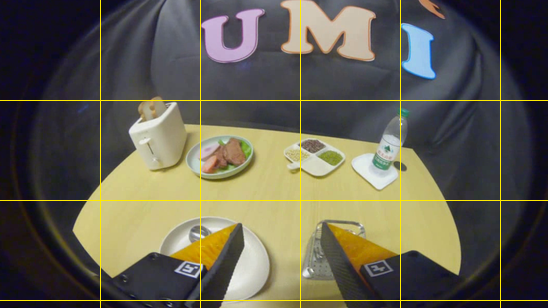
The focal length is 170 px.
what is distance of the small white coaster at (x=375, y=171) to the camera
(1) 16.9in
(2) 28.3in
1
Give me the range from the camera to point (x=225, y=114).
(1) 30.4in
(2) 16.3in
1
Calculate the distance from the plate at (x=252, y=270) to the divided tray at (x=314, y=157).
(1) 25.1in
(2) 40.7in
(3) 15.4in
3
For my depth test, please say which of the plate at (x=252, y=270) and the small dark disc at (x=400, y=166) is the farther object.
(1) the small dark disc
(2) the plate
1
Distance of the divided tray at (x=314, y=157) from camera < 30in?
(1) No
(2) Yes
2
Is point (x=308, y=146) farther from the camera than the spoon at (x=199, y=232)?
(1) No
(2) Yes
2
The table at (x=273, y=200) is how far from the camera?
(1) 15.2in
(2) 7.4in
1
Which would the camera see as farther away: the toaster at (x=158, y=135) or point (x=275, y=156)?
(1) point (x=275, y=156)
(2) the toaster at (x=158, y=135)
1
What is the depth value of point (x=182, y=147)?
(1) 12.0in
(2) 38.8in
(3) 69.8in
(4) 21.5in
4
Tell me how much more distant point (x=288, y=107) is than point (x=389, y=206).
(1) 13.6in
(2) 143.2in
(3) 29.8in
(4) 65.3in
1
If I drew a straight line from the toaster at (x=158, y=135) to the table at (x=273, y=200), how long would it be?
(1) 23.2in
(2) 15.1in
2
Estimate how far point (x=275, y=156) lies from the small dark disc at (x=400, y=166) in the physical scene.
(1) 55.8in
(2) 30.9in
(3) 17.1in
3
